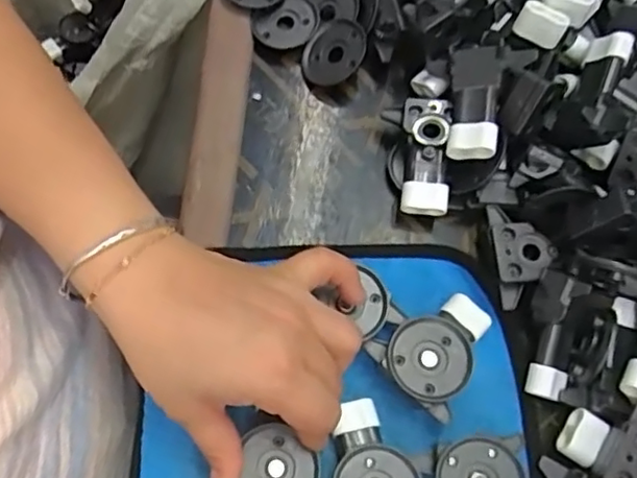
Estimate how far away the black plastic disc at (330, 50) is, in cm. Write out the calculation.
Endpoints: (333, 19), (333, 88)
Real span ~ 4.2 cm
Apparent span = 88 - 19 = 69 px
Focal length ~ 640 px
Depth = focal length * real span / apparent span = 640 * 4.2 / 69 = 39.0 cm
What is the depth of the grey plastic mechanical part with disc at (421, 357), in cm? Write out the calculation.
Endpoints: (474, 301), (399, 390)
Real span ~ 6.2 cm
Apparent span = sqrt((474 - 399)**2 + (390 - 301)**2) = 116 px
Depth = focal length * real span / apparent span = 640 * 6.2 / 116 = 34.2 cm
